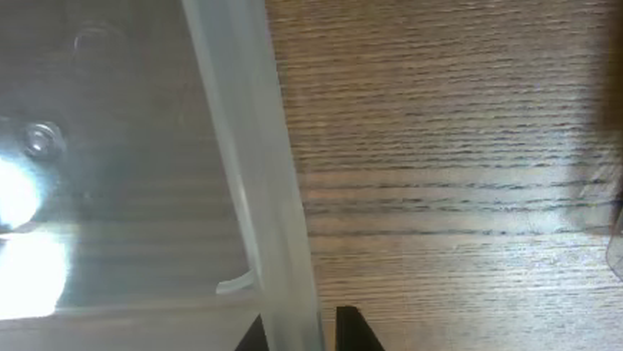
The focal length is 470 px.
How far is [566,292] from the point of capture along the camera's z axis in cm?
18.9

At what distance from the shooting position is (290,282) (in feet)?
0.622

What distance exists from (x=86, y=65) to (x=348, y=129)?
90 millimetres

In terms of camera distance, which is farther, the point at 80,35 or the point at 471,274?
the point at 471,274

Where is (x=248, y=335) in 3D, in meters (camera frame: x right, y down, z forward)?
(-0.010, 0.027, 0.078)

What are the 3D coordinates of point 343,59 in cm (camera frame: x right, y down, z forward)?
(1.0, -3.8, 14.9)

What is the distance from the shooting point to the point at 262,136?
0.531 ft

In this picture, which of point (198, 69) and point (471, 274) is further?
point (471, 274)

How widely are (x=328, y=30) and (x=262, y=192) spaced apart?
0.206 feet

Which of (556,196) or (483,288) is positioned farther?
(483,288)

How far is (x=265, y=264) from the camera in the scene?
0.610ft

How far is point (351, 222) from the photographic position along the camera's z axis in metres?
0.177

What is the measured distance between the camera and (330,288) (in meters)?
0.191

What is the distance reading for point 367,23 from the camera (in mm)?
144

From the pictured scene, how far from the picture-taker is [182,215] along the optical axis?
0.177 m

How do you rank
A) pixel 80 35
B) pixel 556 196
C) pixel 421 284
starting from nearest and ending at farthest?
pixel 80 35 → pixel 556 196 → pixel 421 284

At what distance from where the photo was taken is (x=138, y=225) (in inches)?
7.08

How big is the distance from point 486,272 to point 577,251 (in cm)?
3.5

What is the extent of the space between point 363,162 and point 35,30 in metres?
0.118

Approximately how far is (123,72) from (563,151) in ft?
0.500

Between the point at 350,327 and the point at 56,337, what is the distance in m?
0.184

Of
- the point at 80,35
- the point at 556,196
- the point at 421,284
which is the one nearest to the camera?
the point at 80,35

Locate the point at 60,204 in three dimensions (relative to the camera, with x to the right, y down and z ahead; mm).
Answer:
(-96, 11, 177)
